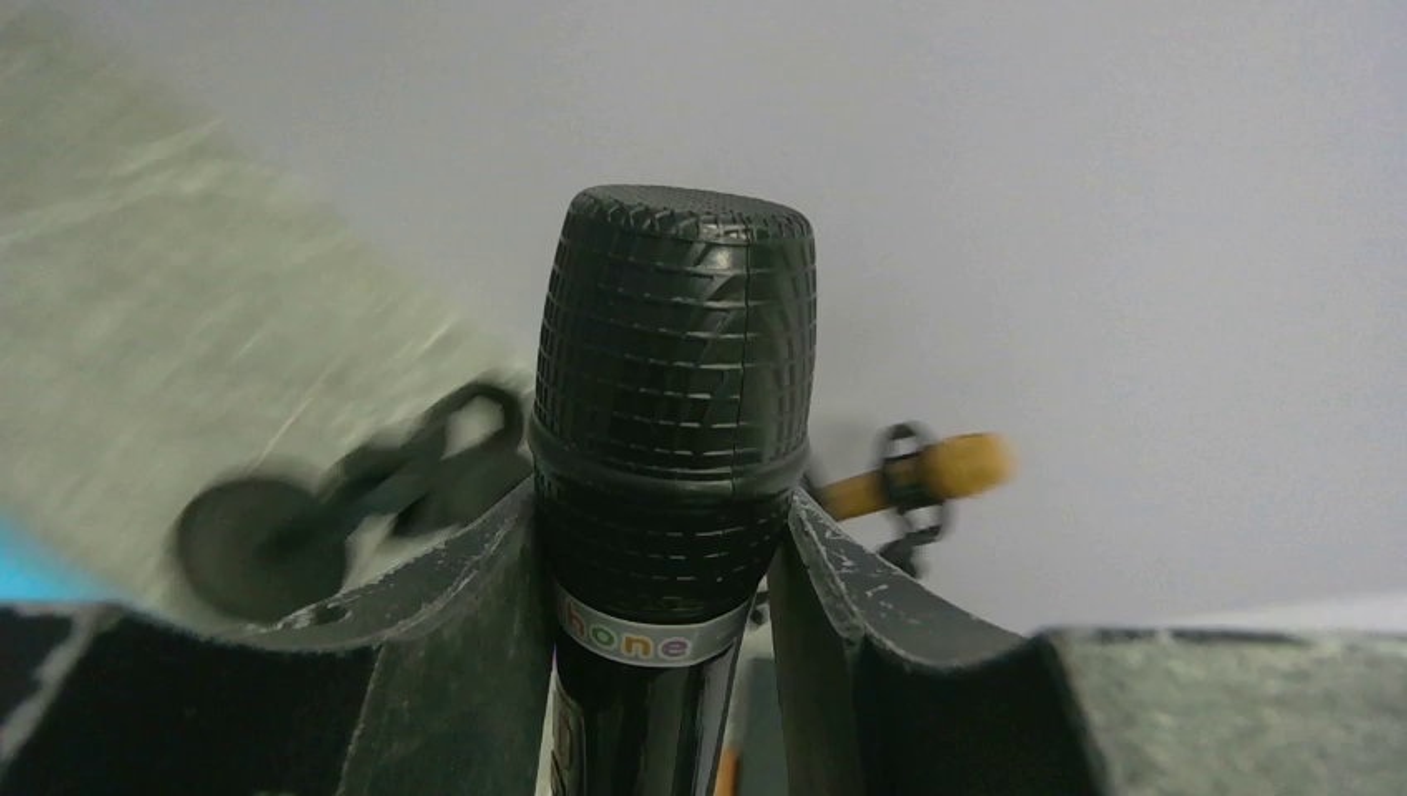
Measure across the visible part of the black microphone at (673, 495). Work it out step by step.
True size ~ 4.1 cm
Edge pixels: (534, 485), (790, 504)
Size in the image = sqrt((790 - 534)**2 + (504 - 485)**2) = 257 px
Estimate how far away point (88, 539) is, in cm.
41.5
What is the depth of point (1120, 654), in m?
0.033
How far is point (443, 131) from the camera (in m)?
0.523
